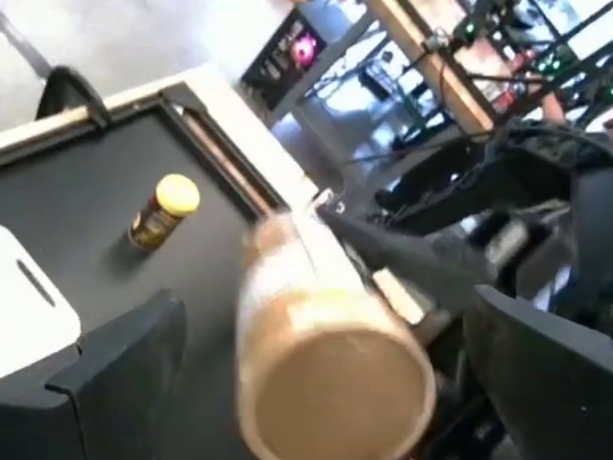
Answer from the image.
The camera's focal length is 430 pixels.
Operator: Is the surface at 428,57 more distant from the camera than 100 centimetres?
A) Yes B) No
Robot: A
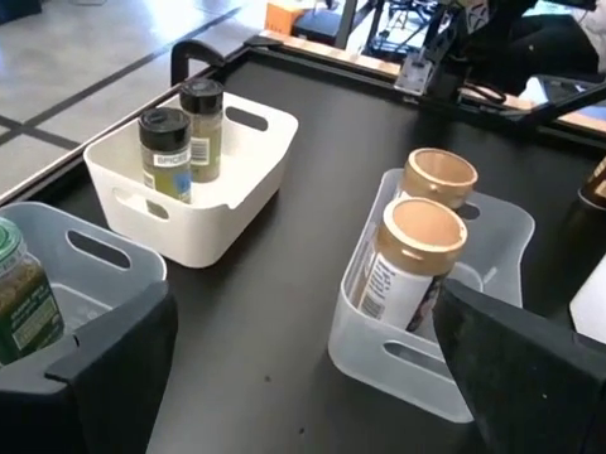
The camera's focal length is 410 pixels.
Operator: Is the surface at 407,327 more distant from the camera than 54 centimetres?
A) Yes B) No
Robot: B
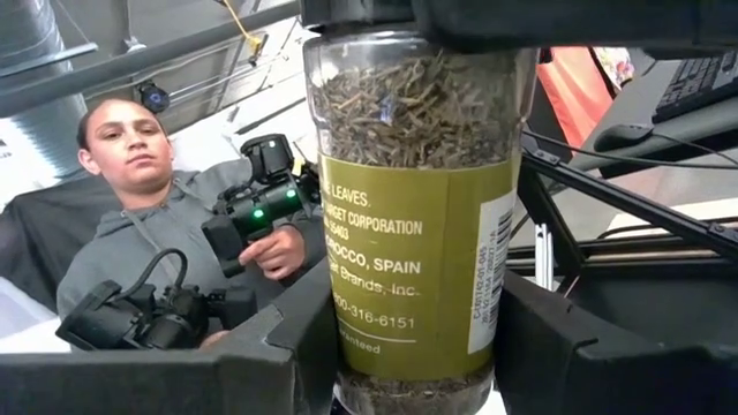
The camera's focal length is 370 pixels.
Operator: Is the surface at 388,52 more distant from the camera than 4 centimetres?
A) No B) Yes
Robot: B
